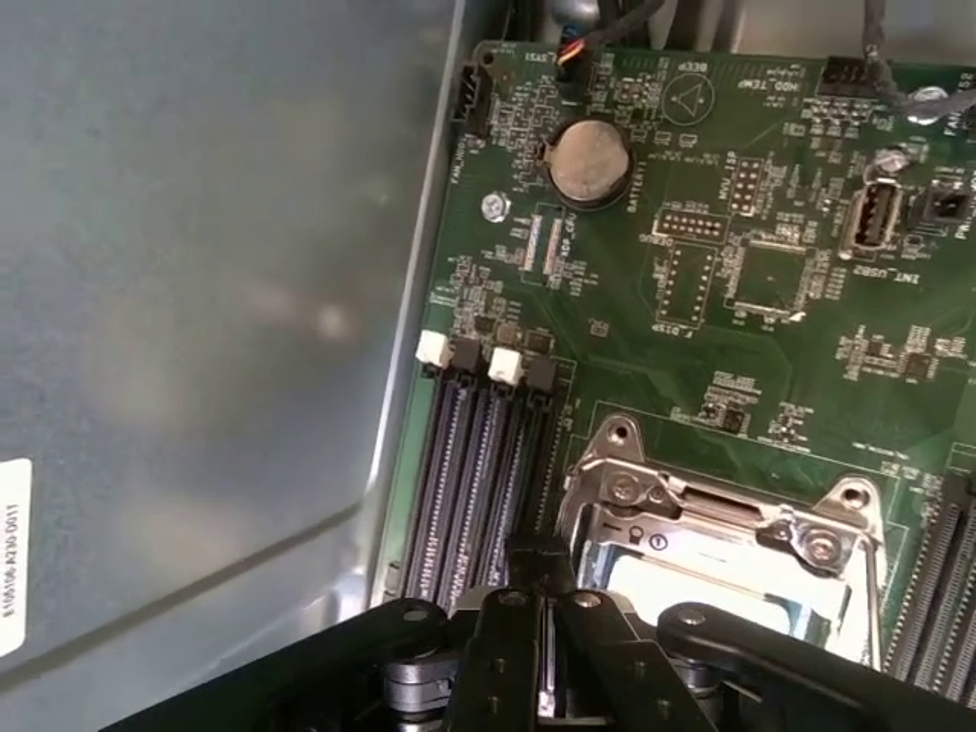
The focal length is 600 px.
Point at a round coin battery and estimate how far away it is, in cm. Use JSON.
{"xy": [586, 160], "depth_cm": 14.9}
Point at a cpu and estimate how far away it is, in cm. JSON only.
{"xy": [687, 586], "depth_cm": 14.6}
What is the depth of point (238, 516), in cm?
12.7
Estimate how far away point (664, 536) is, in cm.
14.7
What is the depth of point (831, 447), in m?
0.139
